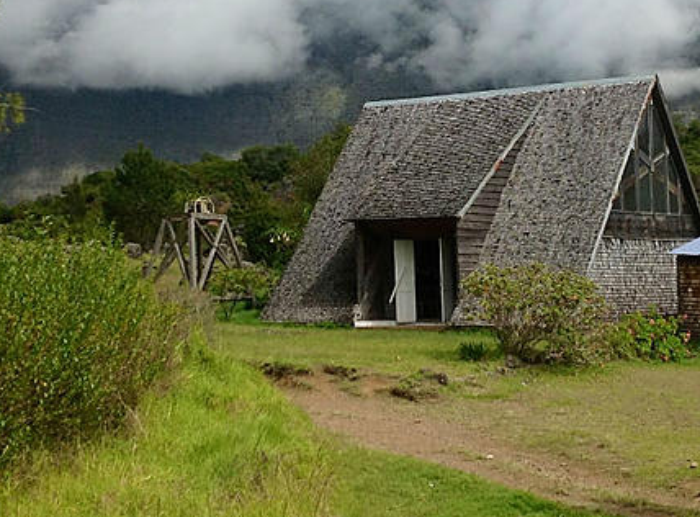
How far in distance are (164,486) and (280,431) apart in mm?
2281

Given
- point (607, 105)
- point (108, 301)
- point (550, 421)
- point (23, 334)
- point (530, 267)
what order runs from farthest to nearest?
point (607, 105), point (530, 267), point (550, 421), point (108, 301), point (23, 334)

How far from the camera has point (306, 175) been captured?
4646 cm

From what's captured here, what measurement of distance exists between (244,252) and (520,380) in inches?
932

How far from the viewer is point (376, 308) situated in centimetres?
2446

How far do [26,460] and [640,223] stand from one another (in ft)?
59.6

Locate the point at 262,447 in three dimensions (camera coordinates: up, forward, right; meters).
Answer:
(-1.55, 8.54, -0.70)

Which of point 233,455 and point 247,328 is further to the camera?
point 247,328

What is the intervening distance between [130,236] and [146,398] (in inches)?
1388

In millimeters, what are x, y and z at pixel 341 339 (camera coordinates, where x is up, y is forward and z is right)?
(-1626, 20588, -148)

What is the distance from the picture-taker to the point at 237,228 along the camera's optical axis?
3904 centimetres

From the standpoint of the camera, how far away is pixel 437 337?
67.7 ft

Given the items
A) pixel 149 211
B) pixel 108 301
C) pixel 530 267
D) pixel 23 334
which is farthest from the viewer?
pixel 149 211

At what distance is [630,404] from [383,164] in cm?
1400

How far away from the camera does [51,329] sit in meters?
7.66

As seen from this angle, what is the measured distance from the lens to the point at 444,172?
23.9 metres

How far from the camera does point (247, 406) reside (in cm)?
1013

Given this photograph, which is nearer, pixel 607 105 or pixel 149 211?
pixel 607 105

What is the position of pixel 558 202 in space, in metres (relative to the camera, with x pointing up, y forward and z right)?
(1.29, 22.43, 4.78)

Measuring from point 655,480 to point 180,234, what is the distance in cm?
2829

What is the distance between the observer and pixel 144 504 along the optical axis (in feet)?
22.4

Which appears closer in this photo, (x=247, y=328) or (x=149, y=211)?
(x=247, y=328)

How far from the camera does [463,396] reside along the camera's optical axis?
13026 millimetres
